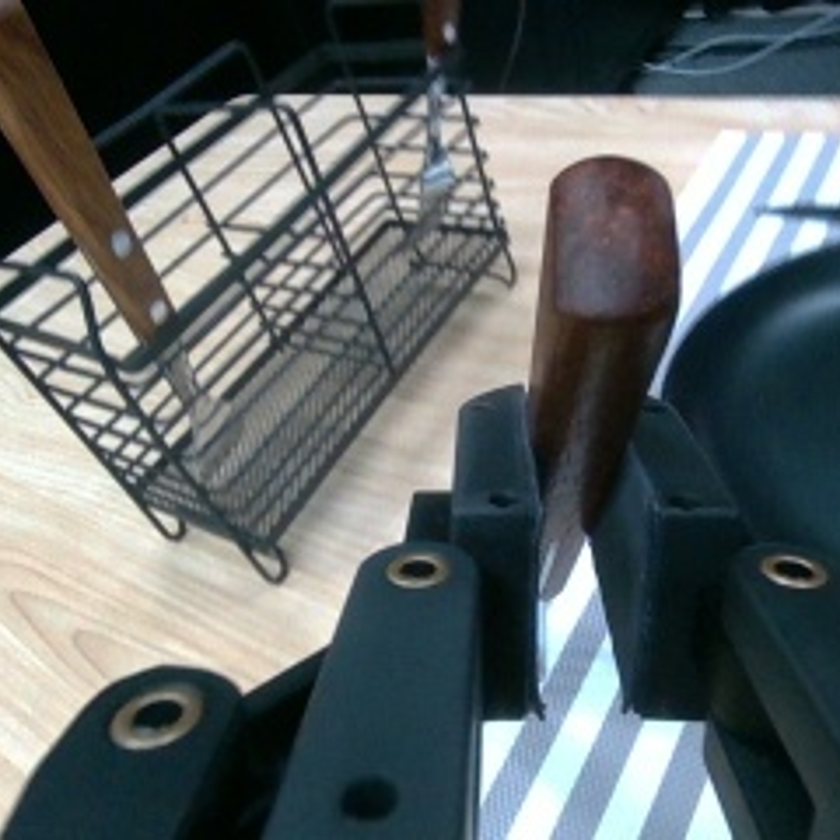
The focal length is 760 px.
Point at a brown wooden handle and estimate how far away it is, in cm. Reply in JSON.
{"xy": [47, 148], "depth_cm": 17.3}
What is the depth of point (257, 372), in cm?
37.0
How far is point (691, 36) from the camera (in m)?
2.057
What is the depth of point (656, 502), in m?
0.077
